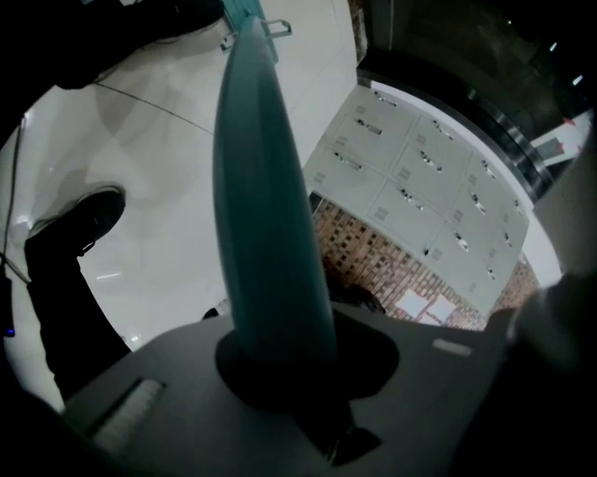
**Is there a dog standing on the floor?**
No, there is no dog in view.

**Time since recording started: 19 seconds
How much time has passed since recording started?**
19 seconds have passed since recording started.

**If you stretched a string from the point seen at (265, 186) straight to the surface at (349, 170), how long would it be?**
819 mm

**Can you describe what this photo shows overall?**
The view looks along a long teal piece that rises from a dark base at the bottom of the frame. People in dark trousers and shoes stand on a shiny pale floor to the left. To the right is a bank of light grey locker-like doors with metal handles, beside a brown brick-like pattern.

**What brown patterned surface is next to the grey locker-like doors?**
A brown surface with a brick-like pattern is next to the grey doors.

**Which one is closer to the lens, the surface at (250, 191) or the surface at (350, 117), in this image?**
the surface at (250, 191)

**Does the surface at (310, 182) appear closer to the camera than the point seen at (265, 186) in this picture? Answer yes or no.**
no

